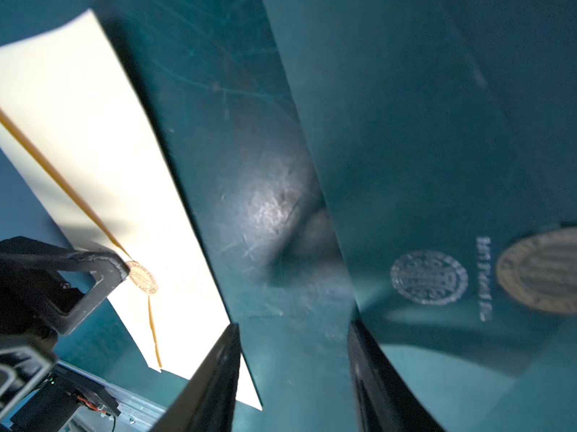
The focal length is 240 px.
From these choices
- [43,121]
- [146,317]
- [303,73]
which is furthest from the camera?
[146,317]

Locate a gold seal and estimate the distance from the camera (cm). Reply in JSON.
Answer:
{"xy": [566, 270], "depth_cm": 6.1}

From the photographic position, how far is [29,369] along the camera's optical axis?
11.1cm

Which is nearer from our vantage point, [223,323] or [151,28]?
[151,28]

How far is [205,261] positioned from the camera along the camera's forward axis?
0.113 meters

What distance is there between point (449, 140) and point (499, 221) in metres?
0.024

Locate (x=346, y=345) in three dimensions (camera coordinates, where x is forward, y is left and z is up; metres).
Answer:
(0.108, -0.025, -0.052)

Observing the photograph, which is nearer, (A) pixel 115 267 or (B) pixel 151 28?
(B) pixel 151 28

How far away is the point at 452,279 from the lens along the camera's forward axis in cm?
7.3

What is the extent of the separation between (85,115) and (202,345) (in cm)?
13.5

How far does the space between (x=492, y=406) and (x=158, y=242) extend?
0.496 feet

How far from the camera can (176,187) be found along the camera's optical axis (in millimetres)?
96

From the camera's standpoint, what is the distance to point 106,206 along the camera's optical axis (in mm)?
120

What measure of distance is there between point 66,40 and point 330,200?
0.100 m

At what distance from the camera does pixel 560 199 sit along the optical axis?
0.053 m

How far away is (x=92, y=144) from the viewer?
0.327 ft

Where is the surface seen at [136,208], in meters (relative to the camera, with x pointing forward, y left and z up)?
(0.112, 0.070, 0.003)

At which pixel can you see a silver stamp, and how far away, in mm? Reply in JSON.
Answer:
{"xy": [428, 276], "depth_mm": 75}

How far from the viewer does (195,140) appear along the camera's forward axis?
0.081 meters
